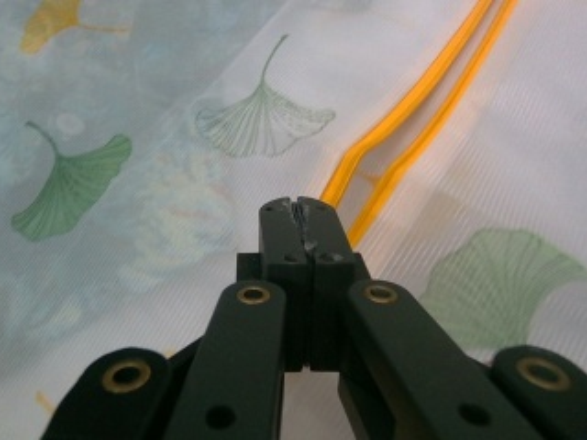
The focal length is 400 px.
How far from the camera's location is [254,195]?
0.505ft

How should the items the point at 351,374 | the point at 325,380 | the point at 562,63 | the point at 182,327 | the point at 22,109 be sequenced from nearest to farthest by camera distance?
the point at 351,374, the point at 325,380, the point at 182,327, the point at 562,63, the point at 22,109

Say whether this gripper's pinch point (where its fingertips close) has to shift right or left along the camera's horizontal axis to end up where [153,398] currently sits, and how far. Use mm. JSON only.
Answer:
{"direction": "left", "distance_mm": 19}

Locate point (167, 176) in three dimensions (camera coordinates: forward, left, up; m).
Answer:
(0.161, 0.052, 0.018)

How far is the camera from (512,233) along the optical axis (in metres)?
0.129

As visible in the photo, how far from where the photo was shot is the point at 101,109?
177 millimetres

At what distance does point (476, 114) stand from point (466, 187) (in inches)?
1.33

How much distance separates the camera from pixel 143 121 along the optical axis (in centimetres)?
17.3

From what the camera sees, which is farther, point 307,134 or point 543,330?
point 307,134

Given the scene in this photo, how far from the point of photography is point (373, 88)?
0.555 feet

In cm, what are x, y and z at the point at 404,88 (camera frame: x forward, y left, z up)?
(16.6, -4.5, 5.4)

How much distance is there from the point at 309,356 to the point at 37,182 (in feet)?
0.485

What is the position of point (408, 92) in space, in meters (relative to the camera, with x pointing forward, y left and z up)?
(0.165, -0.046, 0.052)

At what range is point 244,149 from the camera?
0.536 feet

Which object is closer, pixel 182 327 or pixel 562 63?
pixel 182 327

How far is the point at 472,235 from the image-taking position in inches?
5.18

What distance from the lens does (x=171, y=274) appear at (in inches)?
5.71

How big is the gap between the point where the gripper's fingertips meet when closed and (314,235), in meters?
0.036

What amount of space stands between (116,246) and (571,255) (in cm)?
15.5

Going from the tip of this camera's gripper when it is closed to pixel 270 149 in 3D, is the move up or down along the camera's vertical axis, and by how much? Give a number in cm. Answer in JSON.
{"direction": "up", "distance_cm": 3.5}

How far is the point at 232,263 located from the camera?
0.142m

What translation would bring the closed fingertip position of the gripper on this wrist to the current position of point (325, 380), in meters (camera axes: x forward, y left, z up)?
(0.000, -0.007, -0.039)

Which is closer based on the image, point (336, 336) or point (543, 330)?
point (336, 336)

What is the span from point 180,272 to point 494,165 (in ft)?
0.386

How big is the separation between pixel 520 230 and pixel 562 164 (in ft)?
0.099

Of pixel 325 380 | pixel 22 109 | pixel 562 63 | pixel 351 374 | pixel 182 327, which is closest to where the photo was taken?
pixel 351 374

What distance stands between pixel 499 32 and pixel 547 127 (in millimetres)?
53
